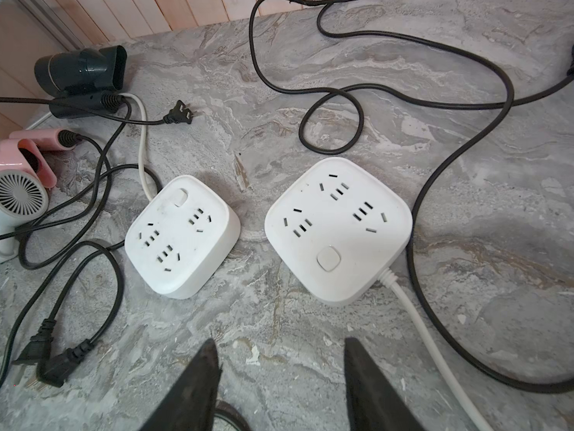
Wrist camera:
Is the black plug at column 54, row 369 within a radius of 0.2 meters around the gripper fingertips? Yes or no?
Answer: No
How far do I shift left or right to line up with the white square power strip at column 337, row 224? A rough figure will do.
Answer: Right 0.04 meters
how far ahead along the gripper direction is the white square power strip at column 337, row 224
A rough figure will do.
Answer: ~0.12 meters
